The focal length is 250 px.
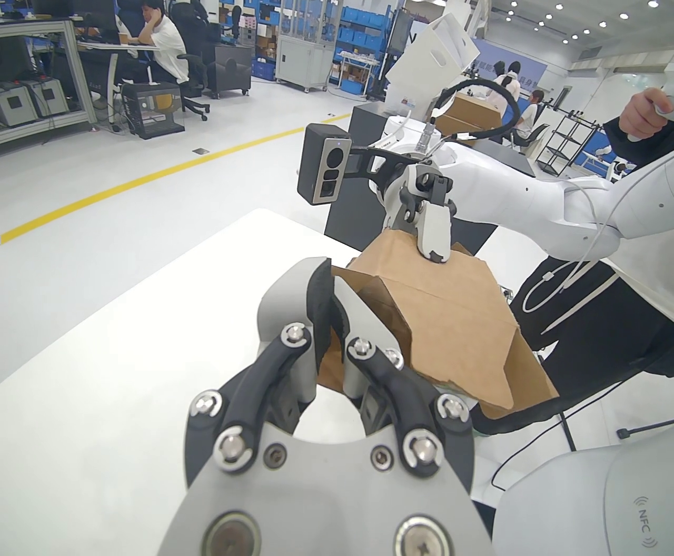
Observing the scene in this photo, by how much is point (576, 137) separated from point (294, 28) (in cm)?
633.2

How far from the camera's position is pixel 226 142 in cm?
261.6

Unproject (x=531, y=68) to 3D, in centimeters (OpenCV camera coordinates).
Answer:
(445.7, -468.3, 500.5)

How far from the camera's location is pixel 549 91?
17.018 ft

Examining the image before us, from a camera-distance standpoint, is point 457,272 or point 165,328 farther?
point 165,328

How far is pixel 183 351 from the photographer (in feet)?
1.40

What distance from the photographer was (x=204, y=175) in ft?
6.81

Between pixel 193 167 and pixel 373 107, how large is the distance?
174.2 cm

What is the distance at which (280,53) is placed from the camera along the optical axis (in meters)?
4.89

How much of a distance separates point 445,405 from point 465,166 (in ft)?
1.09

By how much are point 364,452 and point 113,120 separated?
132.78 inches

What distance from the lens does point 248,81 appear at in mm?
3888

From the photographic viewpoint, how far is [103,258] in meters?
1.32

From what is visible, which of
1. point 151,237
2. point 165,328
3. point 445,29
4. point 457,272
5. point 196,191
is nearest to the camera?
point 457,272

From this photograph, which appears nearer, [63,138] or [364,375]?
[364,375]

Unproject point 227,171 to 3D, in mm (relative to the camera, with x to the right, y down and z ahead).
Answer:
(-897, -965, 2192)

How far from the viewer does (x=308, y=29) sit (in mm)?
4883

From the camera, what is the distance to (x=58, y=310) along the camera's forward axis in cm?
108.3

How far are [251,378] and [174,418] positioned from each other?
39.0 cm

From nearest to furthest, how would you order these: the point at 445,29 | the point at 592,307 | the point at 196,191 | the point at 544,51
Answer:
the point at 592,307, the point at 445,29, the point at 196,191, the point at 544,51

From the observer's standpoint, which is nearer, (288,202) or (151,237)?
(151,237)

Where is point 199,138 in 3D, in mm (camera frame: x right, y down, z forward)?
(-1342, -1482, 2547)

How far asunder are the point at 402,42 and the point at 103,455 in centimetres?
858.4
